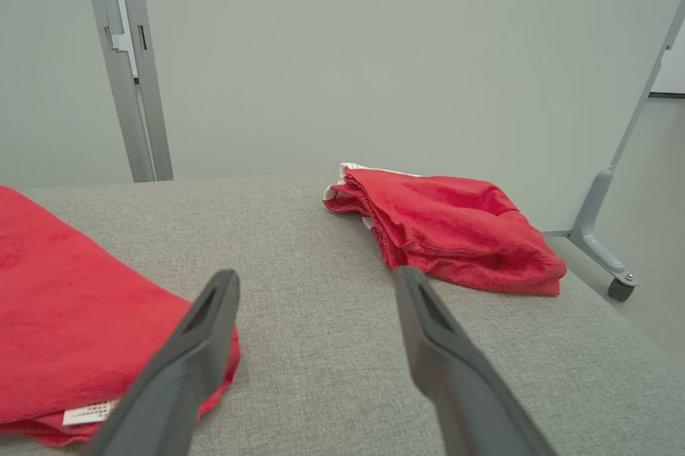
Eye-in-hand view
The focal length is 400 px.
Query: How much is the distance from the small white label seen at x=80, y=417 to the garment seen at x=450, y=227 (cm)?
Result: Approx. 26.3 cm.
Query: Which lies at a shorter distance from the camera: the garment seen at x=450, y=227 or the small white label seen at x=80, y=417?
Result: The small white label.
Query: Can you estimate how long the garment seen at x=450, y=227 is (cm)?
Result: Approx. 19.5 cm.
